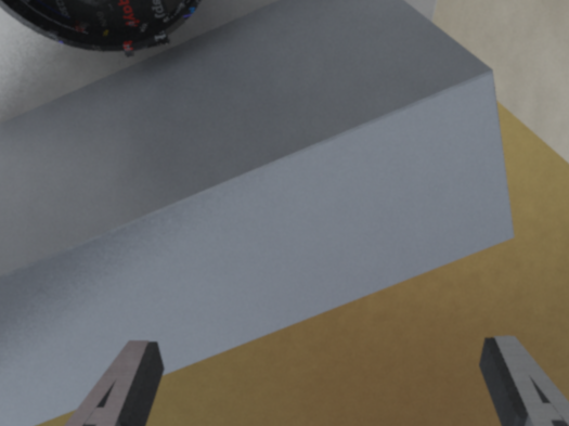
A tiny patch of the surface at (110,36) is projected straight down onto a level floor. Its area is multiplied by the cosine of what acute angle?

90 deg

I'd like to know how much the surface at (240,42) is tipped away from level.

90 deg

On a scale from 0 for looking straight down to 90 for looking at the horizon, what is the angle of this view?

40 deg

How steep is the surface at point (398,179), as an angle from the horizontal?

0 deg

